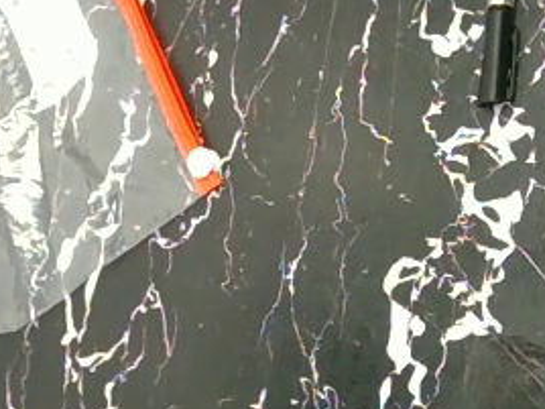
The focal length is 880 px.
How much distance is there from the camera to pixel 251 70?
462 mm

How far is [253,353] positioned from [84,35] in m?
0.223

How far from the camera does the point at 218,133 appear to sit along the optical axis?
468 millimetres

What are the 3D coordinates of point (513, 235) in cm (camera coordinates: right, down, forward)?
(10.2, 1.3, 37.6)

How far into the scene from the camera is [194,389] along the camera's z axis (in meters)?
0.456

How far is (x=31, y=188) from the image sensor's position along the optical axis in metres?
0.541

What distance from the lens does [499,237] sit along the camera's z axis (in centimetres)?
37.9

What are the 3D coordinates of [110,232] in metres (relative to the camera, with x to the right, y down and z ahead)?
(-0.092, 0.017, 0.502)

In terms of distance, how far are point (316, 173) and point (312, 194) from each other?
0.010 meters

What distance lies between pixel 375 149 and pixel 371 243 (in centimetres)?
4.4

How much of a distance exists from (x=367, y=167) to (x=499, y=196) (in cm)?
6.6

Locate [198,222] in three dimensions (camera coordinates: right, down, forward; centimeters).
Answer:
(-4.0, 1.0, 46.9)

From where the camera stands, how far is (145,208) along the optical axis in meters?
0.490

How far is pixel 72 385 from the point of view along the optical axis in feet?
1.652

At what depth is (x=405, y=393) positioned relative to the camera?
392mm

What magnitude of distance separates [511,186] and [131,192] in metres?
0.216

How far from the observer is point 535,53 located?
38.0 centimetres

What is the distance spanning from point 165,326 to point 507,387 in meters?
0.359
